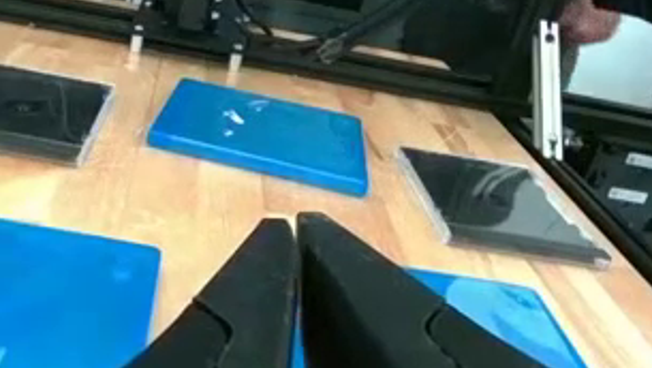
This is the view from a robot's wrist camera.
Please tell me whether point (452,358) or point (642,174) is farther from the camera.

point (642,174)

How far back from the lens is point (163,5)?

about 728 millimeters

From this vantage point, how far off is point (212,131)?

about 563 millimeters

